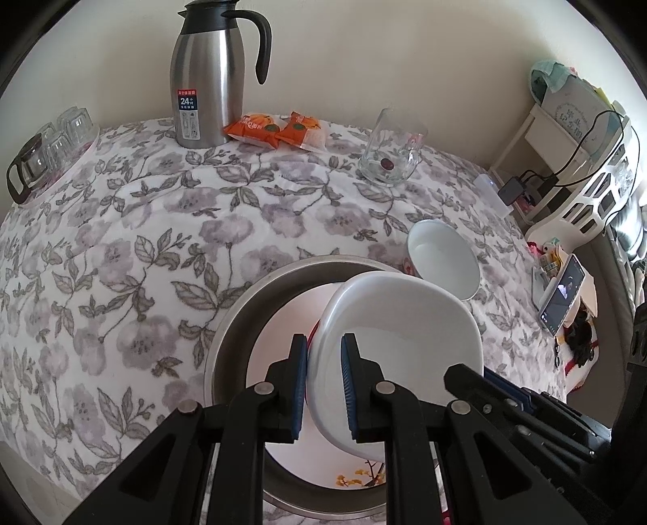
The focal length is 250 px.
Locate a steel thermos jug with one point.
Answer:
(208, 76)

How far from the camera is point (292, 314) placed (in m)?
0.193

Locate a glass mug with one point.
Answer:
[389,148]

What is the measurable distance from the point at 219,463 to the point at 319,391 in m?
0.063

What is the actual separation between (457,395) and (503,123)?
0.739 meters

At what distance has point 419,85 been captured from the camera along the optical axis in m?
0.401

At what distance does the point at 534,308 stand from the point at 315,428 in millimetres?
457

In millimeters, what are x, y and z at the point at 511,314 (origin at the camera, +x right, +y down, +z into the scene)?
(319, 62, 328)

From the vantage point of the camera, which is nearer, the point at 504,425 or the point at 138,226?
the point at 504,425

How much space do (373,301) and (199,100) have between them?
371mm

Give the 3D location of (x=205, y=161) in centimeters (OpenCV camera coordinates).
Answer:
(-18.6, -18.5, 33.2)

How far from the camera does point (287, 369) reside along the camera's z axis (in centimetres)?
9.3

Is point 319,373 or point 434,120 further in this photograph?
point 434,120

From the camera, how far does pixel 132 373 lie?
185 millimetres

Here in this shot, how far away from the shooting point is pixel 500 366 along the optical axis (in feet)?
0.916

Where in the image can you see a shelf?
(549, 143)

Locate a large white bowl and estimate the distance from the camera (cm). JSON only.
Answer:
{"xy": [409, 347], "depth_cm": 17.2}

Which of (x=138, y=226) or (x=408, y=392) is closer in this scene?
(x=408, y=392)

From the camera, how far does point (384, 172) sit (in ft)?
1.188

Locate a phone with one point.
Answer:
[562,295]

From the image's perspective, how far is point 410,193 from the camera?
1.287 feet

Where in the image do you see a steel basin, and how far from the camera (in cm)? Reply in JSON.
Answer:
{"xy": [242, 315], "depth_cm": 18.3}

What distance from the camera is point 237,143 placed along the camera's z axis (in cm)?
36.7
